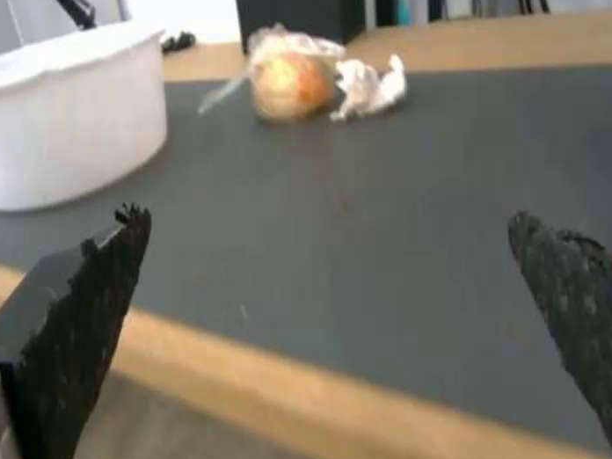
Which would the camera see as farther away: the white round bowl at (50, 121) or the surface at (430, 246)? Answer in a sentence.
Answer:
As for the white round bowl at (50, 121) and the surface at (430, 246), the farther away is the white round bowl at (50, 121).
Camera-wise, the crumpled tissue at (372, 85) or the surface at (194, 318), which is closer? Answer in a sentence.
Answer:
Of the crumpled tissue at (372, 85) and the surface at (194, 318), the one in front from the camera's view is the surface at (194, 318).
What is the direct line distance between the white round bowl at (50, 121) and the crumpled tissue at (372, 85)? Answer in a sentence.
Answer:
The distance from the white round bowl at (50, 121) to the crumpled tissue at (372, 85) is 29 centimetres.
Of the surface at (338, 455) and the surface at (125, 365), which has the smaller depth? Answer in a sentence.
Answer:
Of the surface at (338, 455) and the surface at (125, 365), the camera is closer to the surface at (338, 455).
